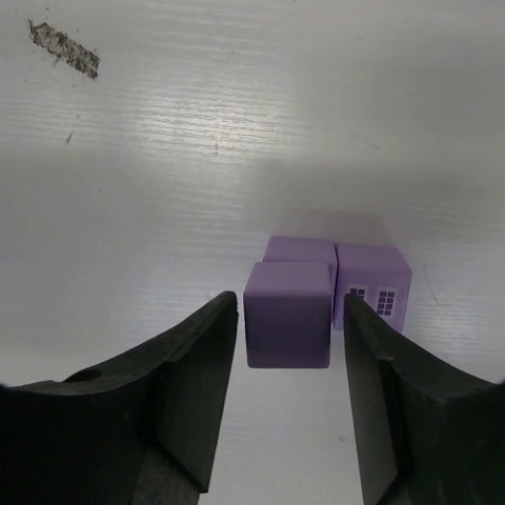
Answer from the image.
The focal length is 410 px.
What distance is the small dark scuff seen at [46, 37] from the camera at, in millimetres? 168 mm
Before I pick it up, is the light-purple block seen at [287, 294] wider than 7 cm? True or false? false
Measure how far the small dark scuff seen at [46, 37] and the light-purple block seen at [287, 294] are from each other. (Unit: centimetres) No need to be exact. 15 cm
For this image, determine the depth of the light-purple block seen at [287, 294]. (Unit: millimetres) 135 mm
